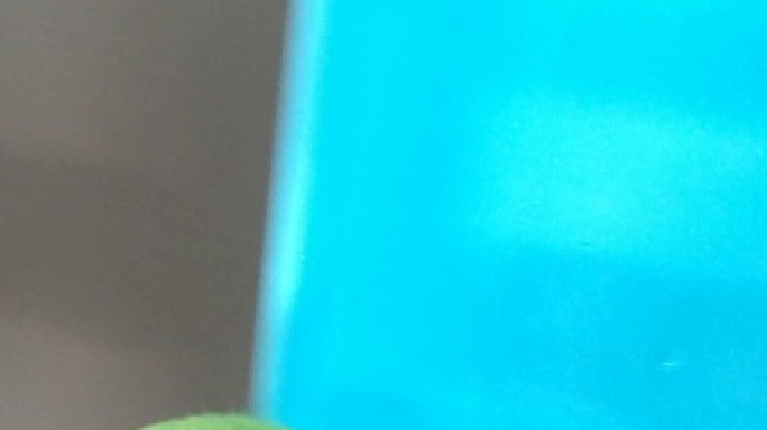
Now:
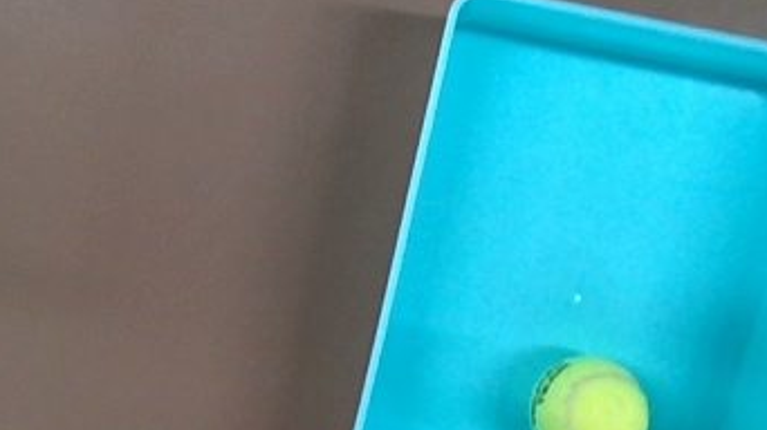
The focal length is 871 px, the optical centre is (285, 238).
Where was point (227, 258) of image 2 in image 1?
[85, 310]
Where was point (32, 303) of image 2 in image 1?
out of view
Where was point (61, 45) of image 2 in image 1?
out of view
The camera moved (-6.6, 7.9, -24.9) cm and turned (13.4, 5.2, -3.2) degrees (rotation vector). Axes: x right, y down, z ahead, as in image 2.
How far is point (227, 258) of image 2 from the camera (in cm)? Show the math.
Same point in image 1: (85, 310)
Lens distortion: small
With the camera's turn undone = (85, 310) rotated by (-13.4, -5.2, 3.2) degrees = (-22, 513)
Shift in y = 513 - 258 = 255 px
Pixels from centre = 513 - 238 = 275 px
Depth = (focal length * move down - pixels from centre * move ahead) / shift = (871 * 7.9 - 275 * (-24.9)) / 255 = (6880.9 - (-6847.5)) / 255 = 13728.4 / 255 = 53.8 cm
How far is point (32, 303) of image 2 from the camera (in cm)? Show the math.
Same point in image 1: out of view, so can't triangulate
Estimated depth ~ 55.2 cm
